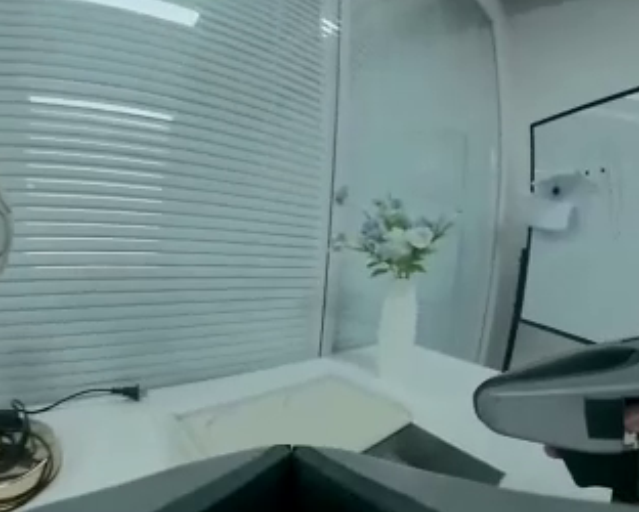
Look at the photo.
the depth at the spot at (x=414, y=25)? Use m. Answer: 0.928 m
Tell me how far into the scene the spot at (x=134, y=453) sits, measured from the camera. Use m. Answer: 0.301 m
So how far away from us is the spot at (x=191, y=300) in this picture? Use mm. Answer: 517 mm
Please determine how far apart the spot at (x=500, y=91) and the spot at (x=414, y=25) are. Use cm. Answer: 74.3 cm
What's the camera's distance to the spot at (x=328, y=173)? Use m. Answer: 0.712 m
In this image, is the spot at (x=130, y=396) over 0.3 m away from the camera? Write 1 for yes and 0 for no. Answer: 1
